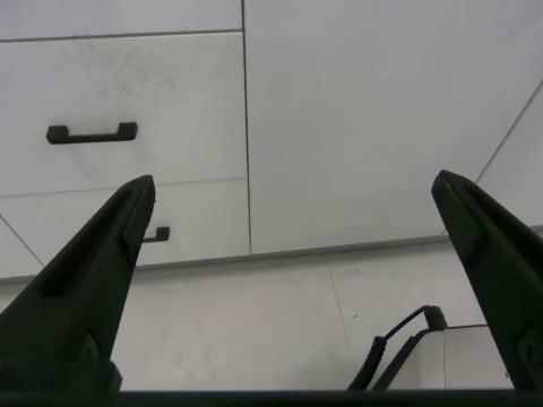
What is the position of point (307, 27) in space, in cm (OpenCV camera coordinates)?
(3.7, -18.4, 38.9)

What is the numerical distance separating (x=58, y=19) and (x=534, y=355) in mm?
438

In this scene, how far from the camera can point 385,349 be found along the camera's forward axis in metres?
0.644

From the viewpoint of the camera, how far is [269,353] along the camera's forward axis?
2.306 ft

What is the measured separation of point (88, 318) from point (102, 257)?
16 mm

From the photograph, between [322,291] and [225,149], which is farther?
[322,291]

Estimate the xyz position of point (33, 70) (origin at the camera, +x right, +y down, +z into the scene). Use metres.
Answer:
(-0.254, -0.142, 0.393)

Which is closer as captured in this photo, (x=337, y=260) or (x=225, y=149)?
(x=225, y=149)

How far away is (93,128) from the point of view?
45.5 cm

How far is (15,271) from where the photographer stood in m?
0.683

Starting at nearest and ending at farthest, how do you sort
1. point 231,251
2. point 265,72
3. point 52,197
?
point 265,72 → point 52,197 → point 231,251

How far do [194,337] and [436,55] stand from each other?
2.052 ft

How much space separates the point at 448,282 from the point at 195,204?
0.582 meters

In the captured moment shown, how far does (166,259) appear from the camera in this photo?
68.5cm

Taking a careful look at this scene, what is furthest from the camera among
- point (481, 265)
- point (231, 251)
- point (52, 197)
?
point (231, 251)

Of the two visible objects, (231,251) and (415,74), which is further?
(231,251)

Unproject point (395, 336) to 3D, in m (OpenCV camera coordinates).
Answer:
(0.245, 0.263, 0.726)

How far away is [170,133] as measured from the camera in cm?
47.3

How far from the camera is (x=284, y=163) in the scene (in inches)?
21.09

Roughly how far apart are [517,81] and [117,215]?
552 mm

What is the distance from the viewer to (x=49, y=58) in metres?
0.385

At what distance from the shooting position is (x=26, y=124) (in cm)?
44.2

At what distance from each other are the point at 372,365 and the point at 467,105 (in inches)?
17.52
